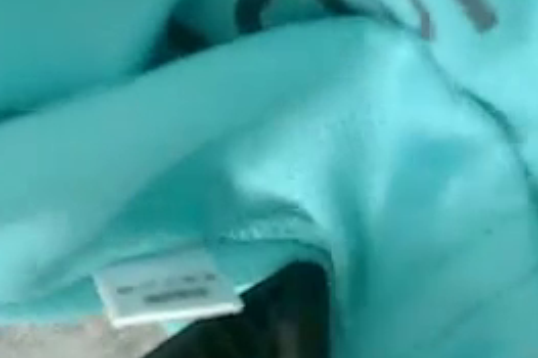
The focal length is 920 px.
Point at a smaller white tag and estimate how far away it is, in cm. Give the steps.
Position in the image: (168, 291)
Endpoints: (100, 300), (227, 279)
Span in pixels = √((227 − 100)² + (300 − 279)²) = 129 px
Physical span ≈ 1.5 cm
Distance from the camera = focal length × physical span ÷ span in pixels = 920 × 1.5 ÷ 129 = 10.7 cm
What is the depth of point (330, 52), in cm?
10.1
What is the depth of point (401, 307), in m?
0.11
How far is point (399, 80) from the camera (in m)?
0.10
